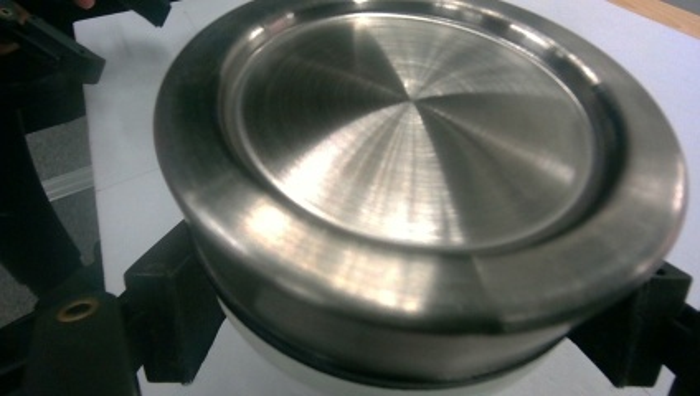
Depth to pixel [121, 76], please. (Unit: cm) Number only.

31.0

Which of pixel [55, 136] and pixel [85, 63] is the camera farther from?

pixel [55, 136]

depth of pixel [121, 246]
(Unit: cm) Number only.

20.5

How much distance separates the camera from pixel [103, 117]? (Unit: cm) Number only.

27.6

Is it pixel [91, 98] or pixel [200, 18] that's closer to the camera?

pixel [91, 98]

